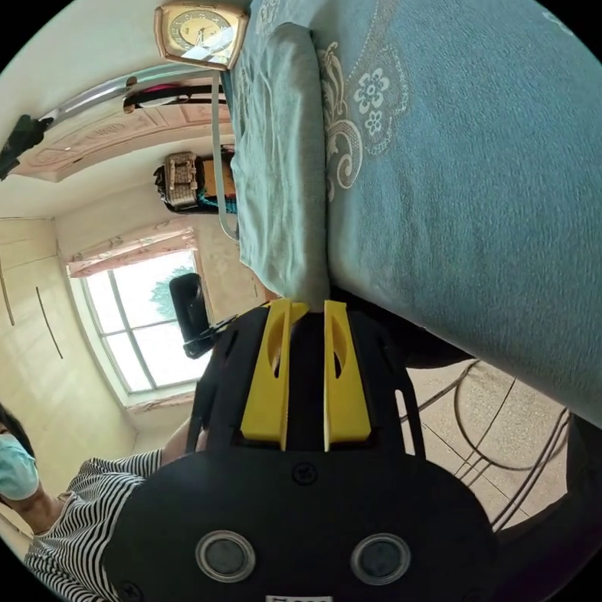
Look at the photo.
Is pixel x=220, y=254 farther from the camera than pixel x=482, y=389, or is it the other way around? pixel x=220, y=254
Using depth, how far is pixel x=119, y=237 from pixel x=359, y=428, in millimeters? 3559
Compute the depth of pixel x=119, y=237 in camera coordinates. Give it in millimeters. 2331
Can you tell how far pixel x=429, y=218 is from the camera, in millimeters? 92
